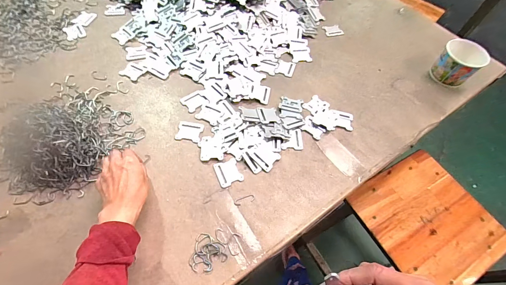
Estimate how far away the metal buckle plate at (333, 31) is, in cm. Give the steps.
Edge pixels: (325, 33), (343, 31)
Actual size ~ 5.2 cm
Apparent size = sqrt((343 - 325)**2 + (33 - 31)**2) = 18 px
Focal length ~ 260 px
Distance = focal length * actual size / apparent size = 260 * 5.2 / 18 = 75.1 cm
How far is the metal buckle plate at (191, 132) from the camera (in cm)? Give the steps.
Edge pixels: (178, 127), (203, 131)
Actual size ~ 5.2 cm
Apparent size = sqrt((203 - 178)**2 + (131 - 127)**2) = 25 px
Distance = focal length * actual size / apparent size = 260 * 5.2 / 25 = 54.1 cm
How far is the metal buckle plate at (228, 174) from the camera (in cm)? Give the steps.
Edge pixels: (218, 162), (228, 187)
Actual size ~ 4.9 cm
Apparent size = sqrt((228 - 218)**2 + (187 - 162)**2) = 27 px
Distance = focal length * actual size / apparent size = 260 * 4.9 / 27 = 47.2 cm
